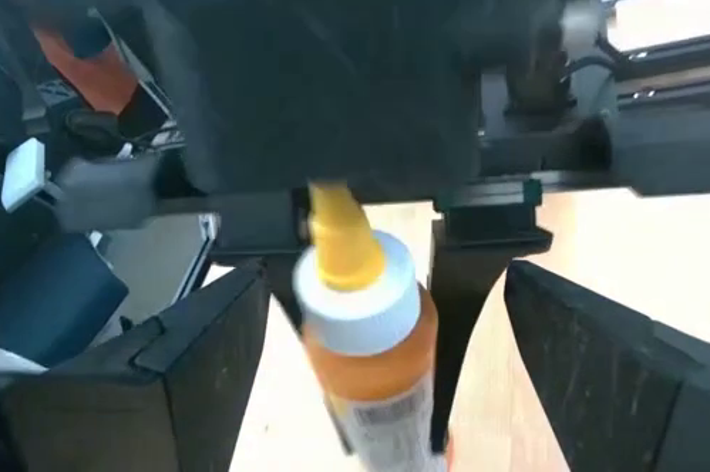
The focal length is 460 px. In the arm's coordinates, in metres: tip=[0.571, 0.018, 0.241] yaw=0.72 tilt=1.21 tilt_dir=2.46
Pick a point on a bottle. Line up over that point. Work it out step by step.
Bottle: at (370, 320)
Going straight down, the gripper lands at: (389, 294)
Offset right in the picture ≈ -0.003 m
Offset up in the picture ≈ -0.012 m
Picture right, in the arm's axes = (cos(yaw), sin(yaw)) = (cos(0.72), sin(0.72)) = (0.752, 0.659)
Picture up, in the arm's axes = (-sin(yaw), cos(yaw)) = (-0.659, 0.752)
Move = offset right · picture right + offset up · picture up = -0.003 · (0.752, 0.659) + (-0.012) · (-0.659, 0.752) = (0.006, -0.011) m
Target = tip + move = (0.571, 0.018) + (0.006, -0.011) = (0.577, 0.007) m
Distance to move = √(0.006² + (-0.011)²) = 0.013 m
Lined up before the move (within 0.02 m)? 0.013 < 0.02, so yes
